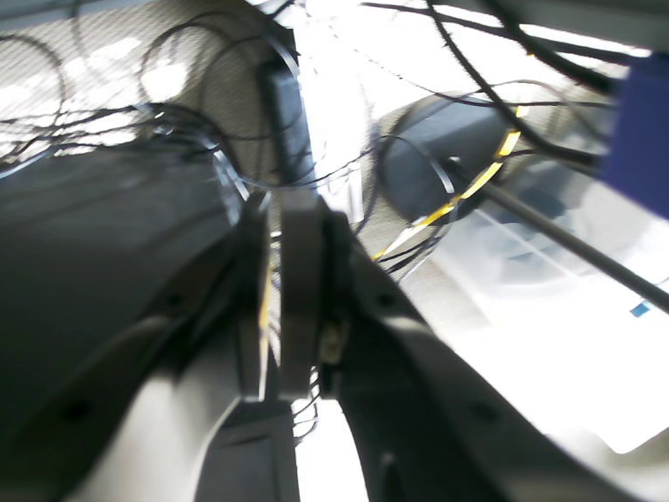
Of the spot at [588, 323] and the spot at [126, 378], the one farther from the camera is the spot at [588, 323].
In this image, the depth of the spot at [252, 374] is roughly 10.1 centimeters.
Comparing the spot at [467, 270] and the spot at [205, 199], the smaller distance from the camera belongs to the spot at [205, 199].
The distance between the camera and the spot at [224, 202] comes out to 47.9 centimeters.
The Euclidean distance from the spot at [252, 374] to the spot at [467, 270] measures 72.8 centimeters.
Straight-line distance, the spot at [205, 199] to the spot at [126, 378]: 43.6 centimeters.
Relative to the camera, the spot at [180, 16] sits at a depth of 53.3 centimeters.
